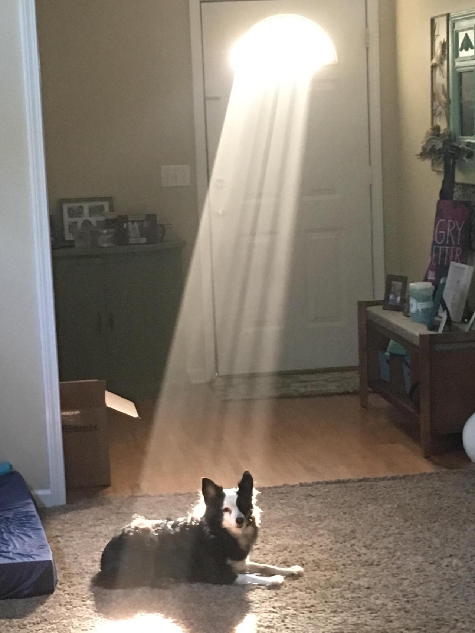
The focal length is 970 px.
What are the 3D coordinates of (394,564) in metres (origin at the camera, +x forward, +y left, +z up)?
(3.11, -0.50, -0.80)

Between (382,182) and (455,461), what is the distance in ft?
6.85

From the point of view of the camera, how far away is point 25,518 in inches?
130

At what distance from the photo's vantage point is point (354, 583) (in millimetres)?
2988

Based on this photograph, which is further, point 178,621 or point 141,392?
point 141,392

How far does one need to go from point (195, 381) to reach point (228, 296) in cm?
53

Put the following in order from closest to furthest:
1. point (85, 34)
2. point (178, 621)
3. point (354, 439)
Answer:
point (178, 621)
point (354, 439)
point (85, 34)

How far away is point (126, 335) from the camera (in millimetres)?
5320

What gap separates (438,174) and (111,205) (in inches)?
71.6

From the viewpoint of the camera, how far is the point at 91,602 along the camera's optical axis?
2.93 meters

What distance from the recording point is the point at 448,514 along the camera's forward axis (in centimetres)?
351

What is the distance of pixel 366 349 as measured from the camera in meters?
4.95

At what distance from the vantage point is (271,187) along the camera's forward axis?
5.59 meters

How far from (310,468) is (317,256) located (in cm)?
187

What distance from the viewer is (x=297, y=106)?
5.52 metres

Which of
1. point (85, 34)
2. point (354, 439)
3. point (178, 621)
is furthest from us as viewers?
point (85, 34)

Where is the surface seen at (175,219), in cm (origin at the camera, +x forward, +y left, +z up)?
(558, 36, 56)

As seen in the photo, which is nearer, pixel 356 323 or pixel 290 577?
pixel 290 577

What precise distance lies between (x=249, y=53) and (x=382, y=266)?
4.77ft

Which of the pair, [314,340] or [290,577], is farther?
[314,340]

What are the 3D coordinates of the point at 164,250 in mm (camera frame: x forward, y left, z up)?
(5332, 398, 365)

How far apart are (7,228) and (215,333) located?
2.23 m

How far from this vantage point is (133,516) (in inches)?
141
